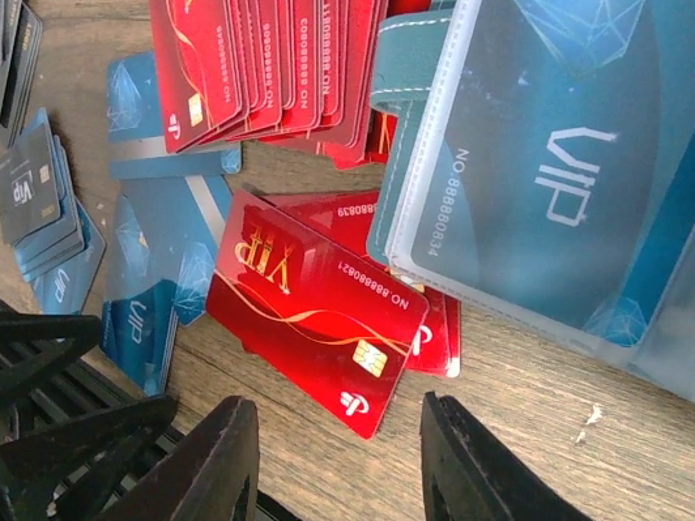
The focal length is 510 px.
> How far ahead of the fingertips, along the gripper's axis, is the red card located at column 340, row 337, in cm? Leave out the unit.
6.6
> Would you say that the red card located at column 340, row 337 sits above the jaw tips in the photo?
yes
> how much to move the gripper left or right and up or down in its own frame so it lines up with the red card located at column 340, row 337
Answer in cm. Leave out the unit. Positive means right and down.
(0.1, 2.7)
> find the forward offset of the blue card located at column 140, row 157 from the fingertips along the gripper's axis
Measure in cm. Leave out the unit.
14.7
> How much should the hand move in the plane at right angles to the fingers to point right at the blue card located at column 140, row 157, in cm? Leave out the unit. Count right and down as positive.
(-8.8, -1.0)
